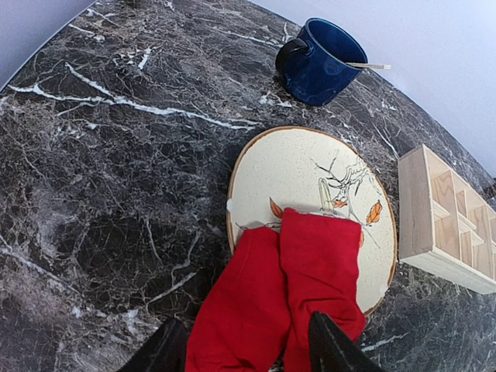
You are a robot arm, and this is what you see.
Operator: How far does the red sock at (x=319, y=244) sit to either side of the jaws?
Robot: right: 6.6 cm
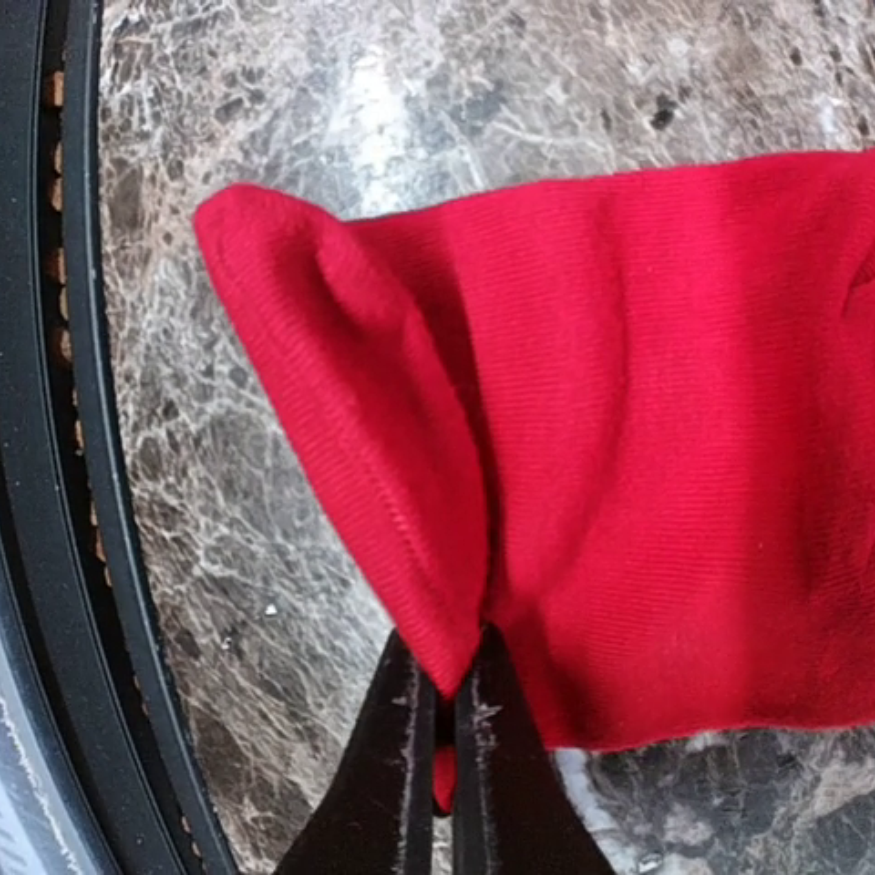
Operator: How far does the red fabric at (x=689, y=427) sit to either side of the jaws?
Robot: right: 2.9 cm
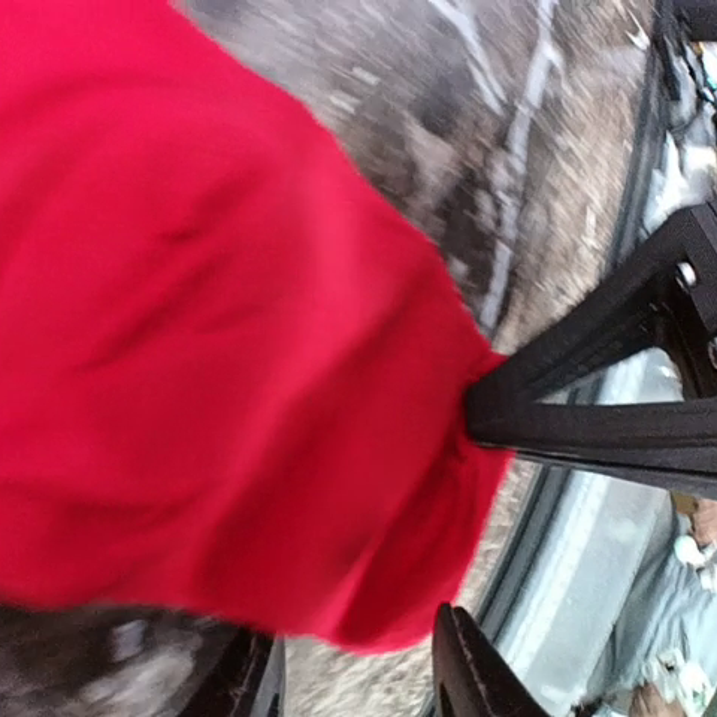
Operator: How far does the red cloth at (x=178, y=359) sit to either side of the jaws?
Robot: left: 2.4 cm
